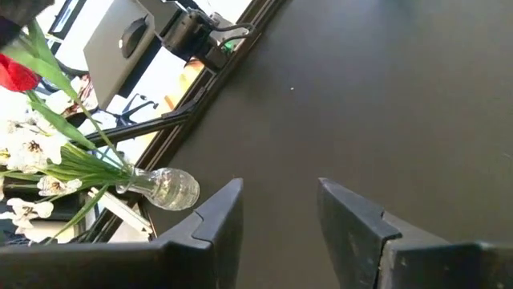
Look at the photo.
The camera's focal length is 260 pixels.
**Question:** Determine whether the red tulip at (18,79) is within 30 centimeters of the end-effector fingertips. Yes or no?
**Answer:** No

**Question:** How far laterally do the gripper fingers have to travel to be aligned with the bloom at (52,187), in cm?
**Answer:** 23 centimeters to the left

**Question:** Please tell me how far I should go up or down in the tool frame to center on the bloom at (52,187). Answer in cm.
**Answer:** 8 centimeters down

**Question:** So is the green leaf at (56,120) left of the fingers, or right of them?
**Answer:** Left

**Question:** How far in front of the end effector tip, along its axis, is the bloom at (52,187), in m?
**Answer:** ~0.14 meters

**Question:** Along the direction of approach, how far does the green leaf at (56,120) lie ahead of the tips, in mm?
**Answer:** ~171 millimeters

